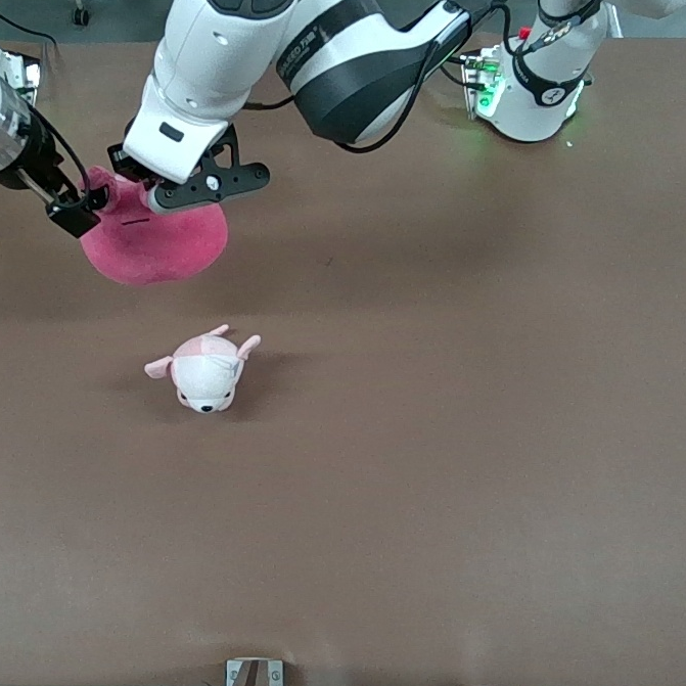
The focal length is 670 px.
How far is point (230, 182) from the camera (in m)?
0.641
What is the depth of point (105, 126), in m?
1.306
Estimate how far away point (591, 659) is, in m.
0.962
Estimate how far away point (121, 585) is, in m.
1.012
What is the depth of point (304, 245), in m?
1.211
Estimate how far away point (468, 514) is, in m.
1.038
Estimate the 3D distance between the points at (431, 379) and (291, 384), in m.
0.231
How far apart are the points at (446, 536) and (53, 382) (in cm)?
67.6
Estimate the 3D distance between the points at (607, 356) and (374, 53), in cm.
82.3
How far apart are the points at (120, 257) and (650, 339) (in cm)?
88.7
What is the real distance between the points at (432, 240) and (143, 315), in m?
0.532
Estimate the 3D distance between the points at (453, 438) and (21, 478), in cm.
69.2
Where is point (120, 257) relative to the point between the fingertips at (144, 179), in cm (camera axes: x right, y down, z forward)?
-4.3, 8.3, 7.1
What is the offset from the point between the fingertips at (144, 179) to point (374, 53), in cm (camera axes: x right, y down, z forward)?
22.1, -2.8, -27.7
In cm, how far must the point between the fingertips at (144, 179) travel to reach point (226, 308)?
39.8
